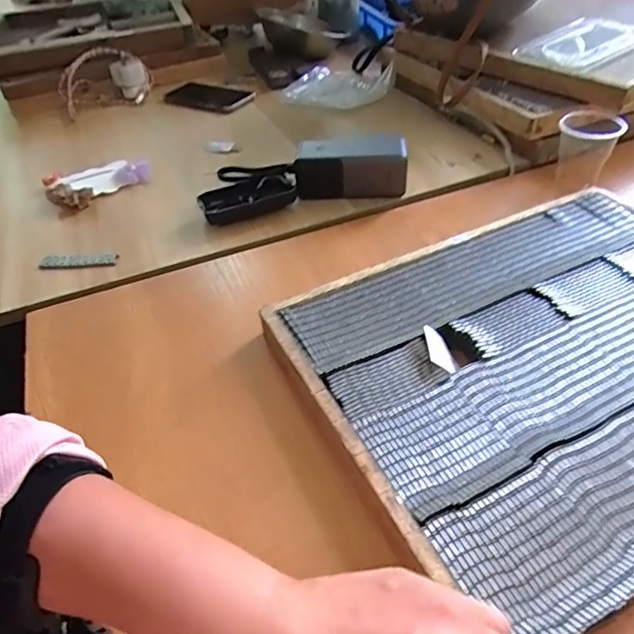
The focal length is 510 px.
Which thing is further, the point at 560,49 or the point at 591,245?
the point at 560,49

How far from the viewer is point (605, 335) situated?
1.326 ft

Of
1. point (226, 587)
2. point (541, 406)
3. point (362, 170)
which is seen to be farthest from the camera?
point (362, 170)

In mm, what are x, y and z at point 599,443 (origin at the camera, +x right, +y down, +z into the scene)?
(185, 82, 334)

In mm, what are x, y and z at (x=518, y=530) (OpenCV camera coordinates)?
(117, 124, 297)

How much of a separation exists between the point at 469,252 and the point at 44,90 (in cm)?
83.4

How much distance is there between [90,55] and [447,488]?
3.047ft

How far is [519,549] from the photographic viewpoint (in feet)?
0.949

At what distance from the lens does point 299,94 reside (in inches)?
35.05

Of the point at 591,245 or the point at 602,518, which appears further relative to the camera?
the point at 591,245

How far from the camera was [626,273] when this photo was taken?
0.456 metres

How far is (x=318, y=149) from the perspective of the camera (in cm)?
60.4

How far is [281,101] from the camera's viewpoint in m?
0.884

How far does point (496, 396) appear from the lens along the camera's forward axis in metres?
0.365

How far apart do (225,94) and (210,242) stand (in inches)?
18.23

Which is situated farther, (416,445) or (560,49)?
(560,49)

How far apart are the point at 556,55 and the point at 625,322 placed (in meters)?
0.474

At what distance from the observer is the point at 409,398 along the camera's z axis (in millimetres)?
370

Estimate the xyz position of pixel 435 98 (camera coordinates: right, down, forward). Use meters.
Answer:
(0.174, -0.320, 0.749)

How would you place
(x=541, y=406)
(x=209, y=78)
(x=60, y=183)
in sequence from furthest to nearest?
(x=209, y=78), (x=60, y=183), (x=541, y=406)

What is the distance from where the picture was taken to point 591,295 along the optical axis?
43.8cm

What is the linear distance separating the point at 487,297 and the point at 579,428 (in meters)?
0.138

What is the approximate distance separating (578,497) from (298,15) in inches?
42.78
